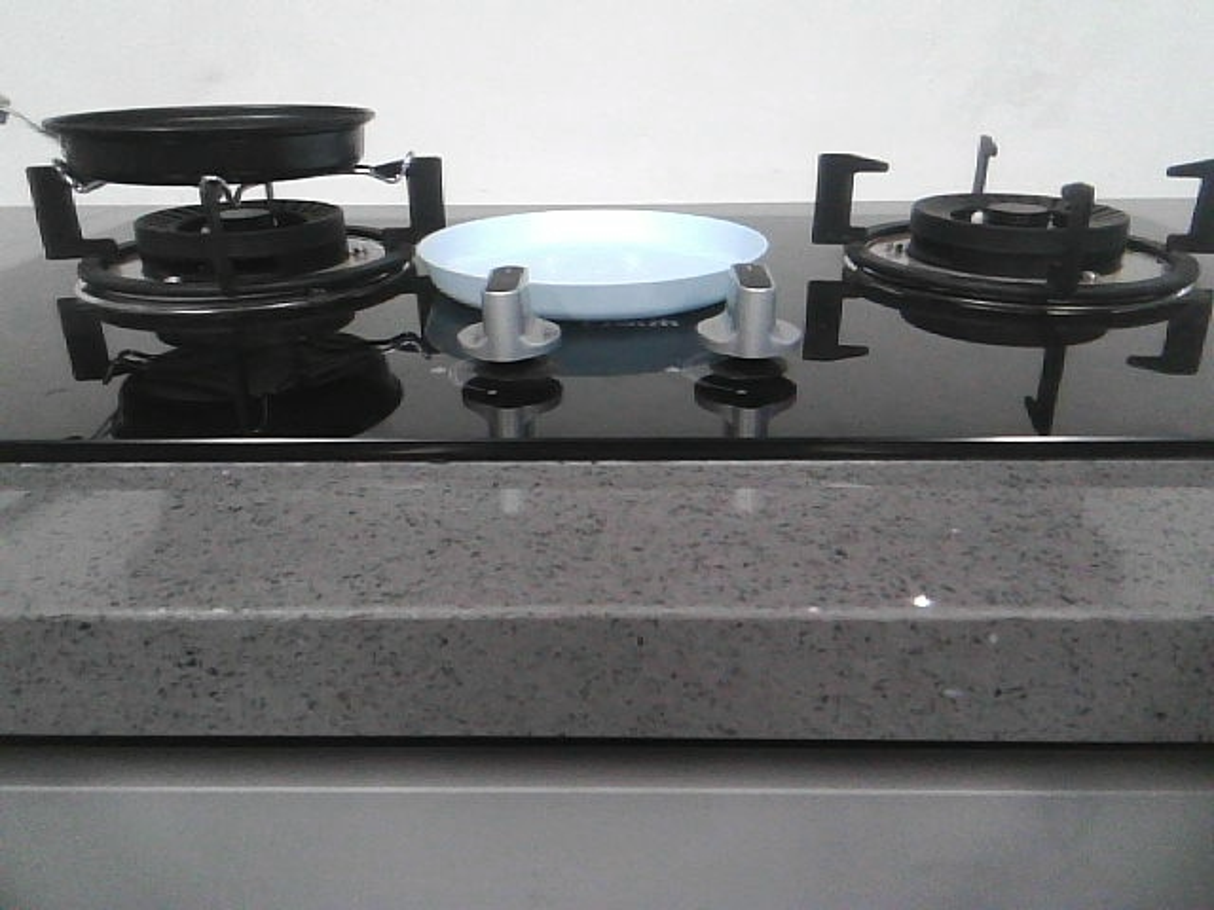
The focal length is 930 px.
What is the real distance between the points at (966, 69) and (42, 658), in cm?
75.7
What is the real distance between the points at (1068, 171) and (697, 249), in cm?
40.8
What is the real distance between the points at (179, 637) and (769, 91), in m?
0.661
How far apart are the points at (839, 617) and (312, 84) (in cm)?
69.6
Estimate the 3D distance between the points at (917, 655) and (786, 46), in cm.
63.1
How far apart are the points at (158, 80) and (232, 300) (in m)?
0.421
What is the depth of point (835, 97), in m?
0.754
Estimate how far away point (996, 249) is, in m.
0.475
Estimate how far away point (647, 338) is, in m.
0.431
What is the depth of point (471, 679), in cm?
24.2
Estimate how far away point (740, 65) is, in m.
0.746
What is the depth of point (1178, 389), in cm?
84.0
